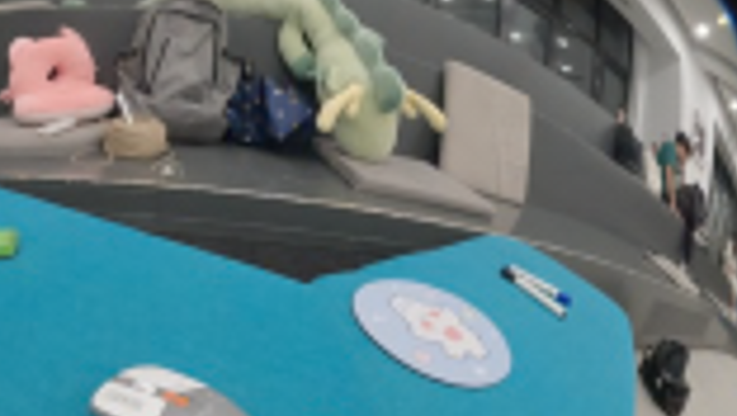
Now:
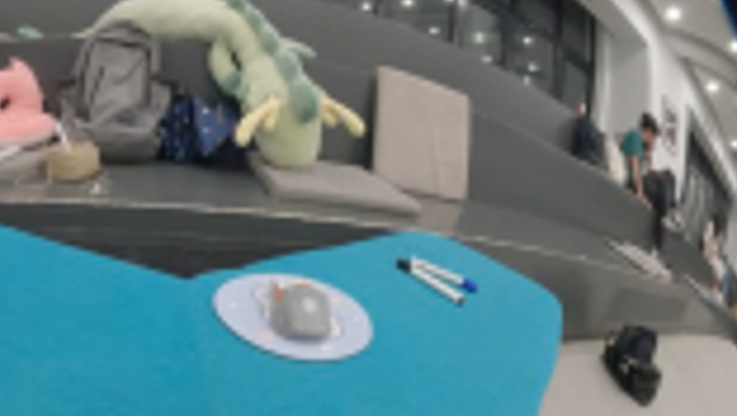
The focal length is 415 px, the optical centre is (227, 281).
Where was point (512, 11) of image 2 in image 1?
[555, 13]
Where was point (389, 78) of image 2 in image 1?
[457, 72]
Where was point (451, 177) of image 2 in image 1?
[512, 179]
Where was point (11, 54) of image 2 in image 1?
[61, 22]
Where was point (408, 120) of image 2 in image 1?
[475, 117]
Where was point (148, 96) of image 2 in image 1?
[215, 73]
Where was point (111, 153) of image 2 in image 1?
[175, 132]
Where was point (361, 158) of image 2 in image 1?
[429, 154]
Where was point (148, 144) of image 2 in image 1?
[216, 124]
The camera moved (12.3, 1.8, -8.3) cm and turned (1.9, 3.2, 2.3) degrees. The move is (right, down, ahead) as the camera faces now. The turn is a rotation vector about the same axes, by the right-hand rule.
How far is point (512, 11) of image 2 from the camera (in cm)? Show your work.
Same point in image 1: (555, 13)
Lens distortion: too large to triangulate
Depth by eye ≈ 238.1 cm
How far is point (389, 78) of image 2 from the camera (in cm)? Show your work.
Same point in image 1: (457, 72)
Lens distortion: too large to triangulate
Depth by eye ≈ 130.9 cm
